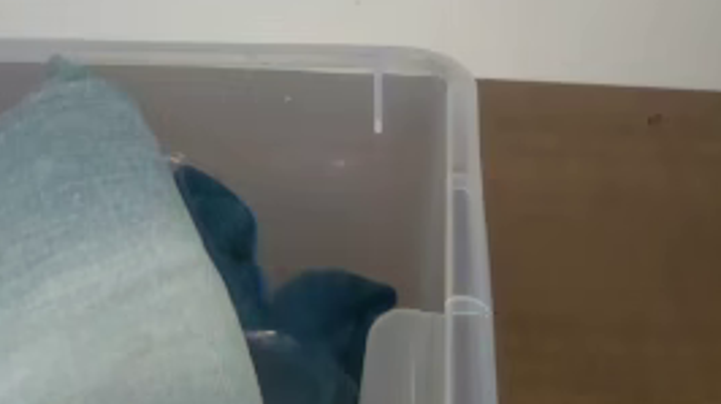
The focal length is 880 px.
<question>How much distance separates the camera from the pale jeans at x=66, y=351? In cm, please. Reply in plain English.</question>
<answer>The estimated depth of the pale jeans at x=66, y=351 from the camera is 20.6 cm.</answer>
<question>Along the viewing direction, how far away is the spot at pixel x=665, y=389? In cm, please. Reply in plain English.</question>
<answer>The z-distance from the camera to the spot at pixel x=665, y=389 is 35.2 cm.</answer>
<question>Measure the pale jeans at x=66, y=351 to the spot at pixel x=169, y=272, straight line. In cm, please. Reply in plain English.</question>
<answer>The segment joining the pale jeans at x=66, y=351 and the spot at pixel x=169, y=272 has a length of 3.0 cm.</answer>
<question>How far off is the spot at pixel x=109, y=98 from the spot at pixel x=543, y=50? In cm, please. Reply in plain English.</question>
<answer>Between the spot at pixel x=543, y=50 and the spot at pixel x=109, y=98, the distance is 39.0 cm.</answer>
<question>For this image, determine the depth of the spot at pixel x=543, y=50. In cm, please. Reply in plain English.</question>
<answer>Measured from the camera, the spot at pixel x=543, y=50 is 61.0 cm away.</answer>
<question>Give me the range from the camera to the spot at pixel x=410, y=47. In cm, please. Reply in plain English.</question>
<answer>The spot at pixel x=410, y=47 appears at a camera distance of 62.1 cm.</answer>
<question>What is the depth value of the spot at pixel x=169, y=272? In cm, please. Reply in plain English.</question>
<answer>Relative to the camera, the spot at pixel x=169, y=272 sits at a depth of 22.0 cm.</answer>
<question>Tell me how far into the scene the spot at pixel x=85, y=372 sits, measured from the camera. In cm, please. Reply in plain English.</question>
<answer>The depth of the spot at pixel x=85, y=372 is 20.0 cm.</answer>
